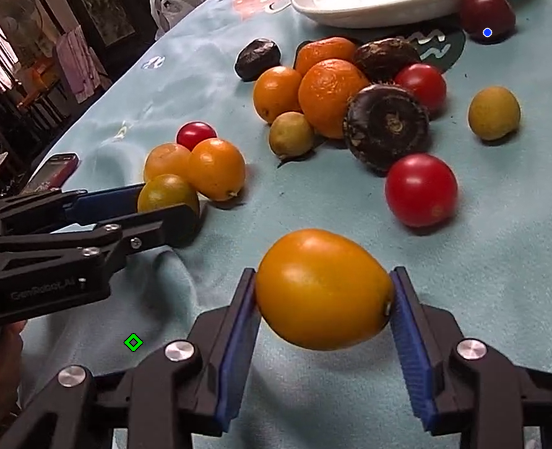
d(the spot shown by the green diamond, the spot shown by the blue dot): 11.2 in.
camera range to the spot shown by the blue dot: 7.9 in.
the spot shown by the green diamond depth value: 7.1 in.
